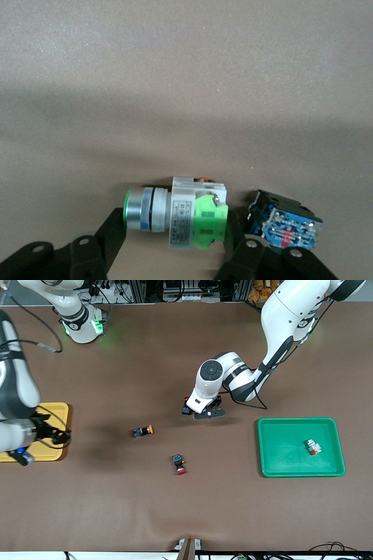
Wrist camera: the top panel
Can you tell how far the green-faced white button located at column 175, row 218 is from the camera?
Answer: Around 12.4cm.
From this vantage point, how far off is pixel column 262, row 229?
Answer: Depth: 13.1cm.
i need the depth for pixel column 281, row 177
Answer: Depth: 15.4cm.
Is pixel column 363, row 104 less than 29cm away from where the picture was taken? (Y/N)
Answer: Y
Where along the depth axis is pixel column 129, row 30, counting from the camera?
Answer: It's about 13.1cm away.
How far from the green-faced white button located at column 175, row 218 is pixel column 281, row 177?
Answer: Best guess: 7.9cm.
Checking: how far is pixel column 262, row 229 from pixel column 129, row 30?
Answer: Close to 14.0cm.
